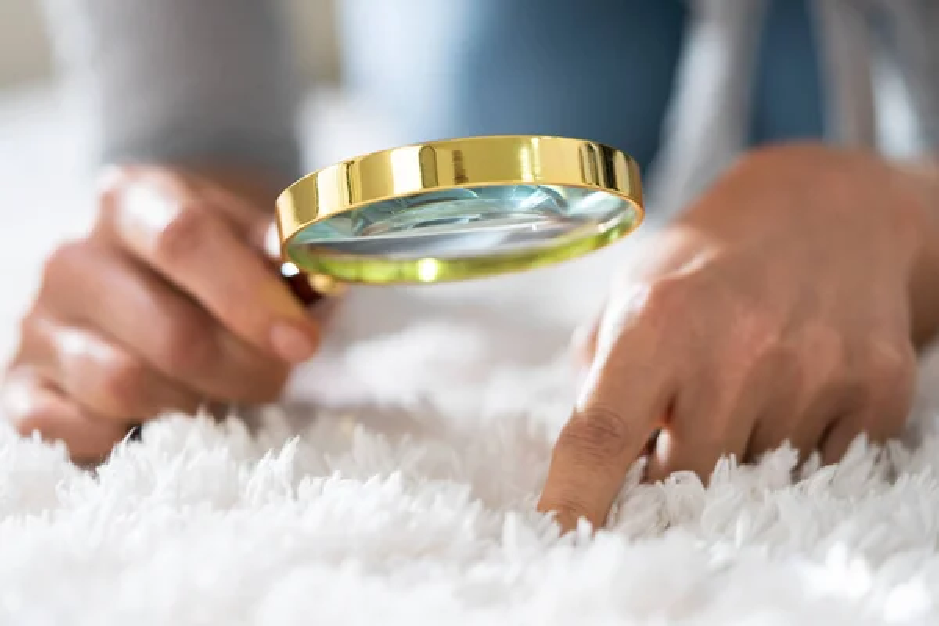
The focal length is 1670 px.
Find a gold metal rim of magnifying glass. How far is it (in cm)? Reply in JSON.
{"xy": [453, 176], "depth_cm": 35.9}
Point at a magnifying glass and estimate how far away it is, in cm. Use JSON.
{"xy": [451, 215], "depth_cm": 39.1}
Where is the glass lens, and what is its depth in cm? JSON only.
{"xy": [467, 223], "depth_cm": 40.1}
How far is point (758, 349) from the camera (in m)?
0.432
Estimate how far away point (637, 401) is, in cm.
40.6
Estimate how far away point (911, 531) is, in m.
0.378
